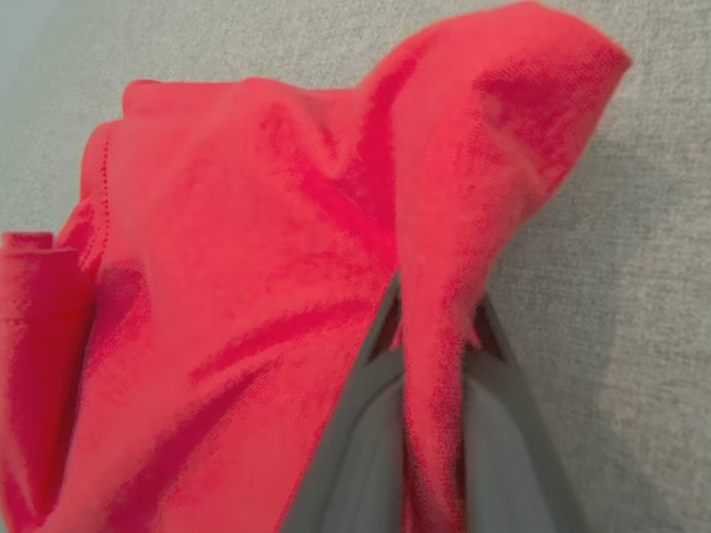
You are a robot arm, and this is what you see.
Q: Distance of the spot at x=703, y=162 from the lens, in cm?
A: approx. 10.2 centimeters
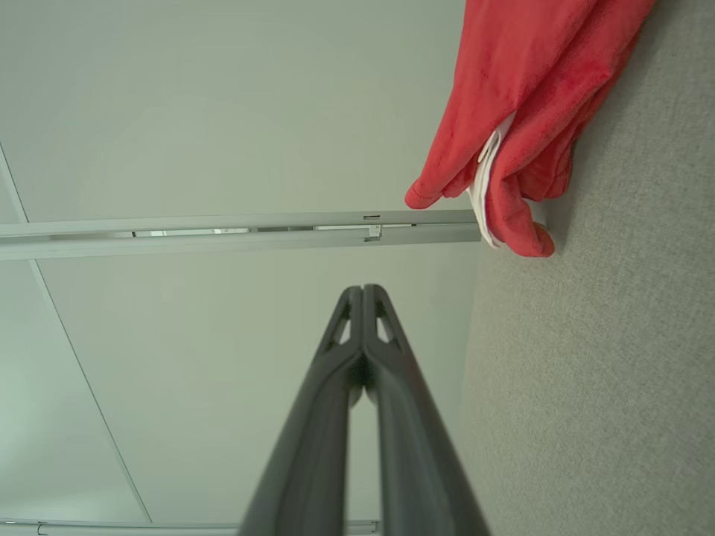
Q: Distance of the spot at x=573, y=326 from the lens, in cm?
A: approx. 21.2 centimeters
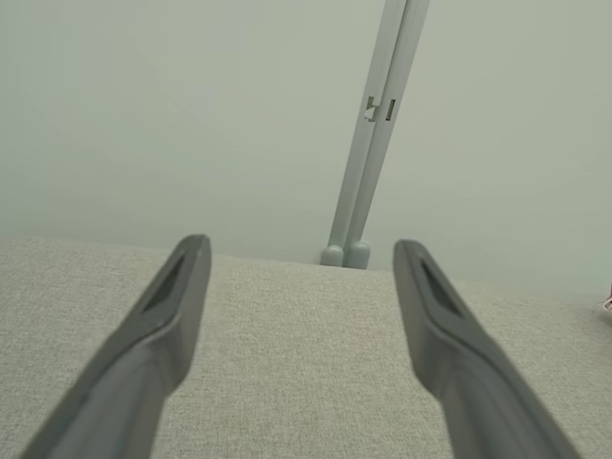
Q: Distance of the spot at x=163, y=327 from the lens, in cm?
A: approx. 7.5 centimeters
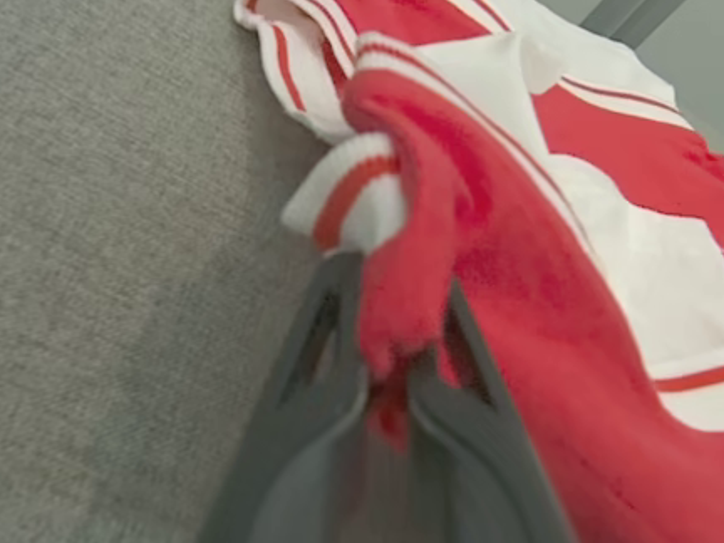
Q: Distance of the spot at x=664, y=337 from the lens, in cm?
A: approx. 18.4 centimeters
